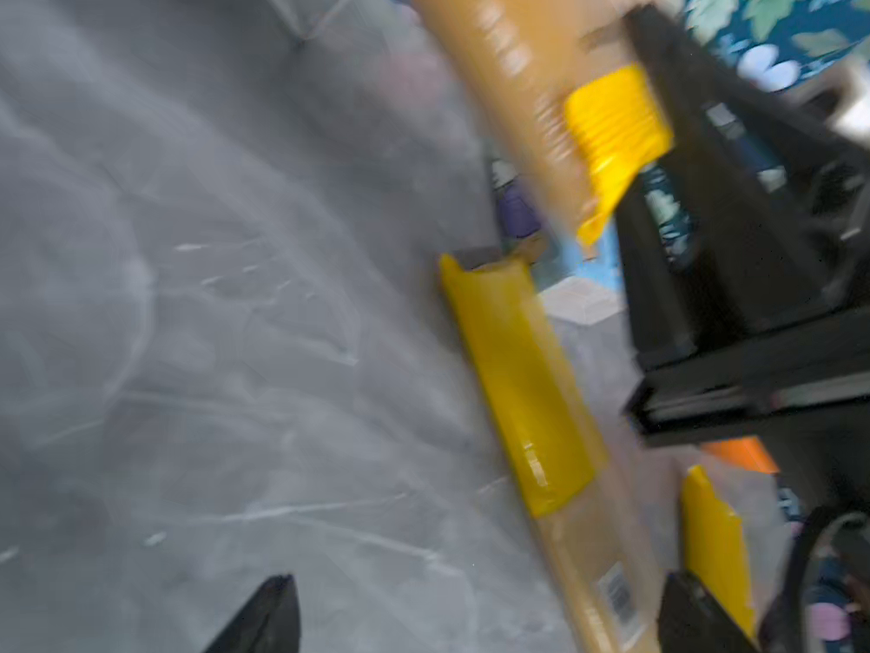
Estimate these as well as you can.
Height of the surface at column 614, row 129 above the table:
183 millimetres.
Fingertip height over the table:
146 millimetres.
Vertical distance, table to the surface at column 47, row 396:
0 millimetres.
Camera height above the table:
218 millimetres.
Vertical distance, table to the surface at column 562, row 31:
183 millimetres.
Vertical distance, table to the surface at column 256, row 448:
0 millimetres.
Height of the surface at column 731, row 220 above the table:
194 millimetres.
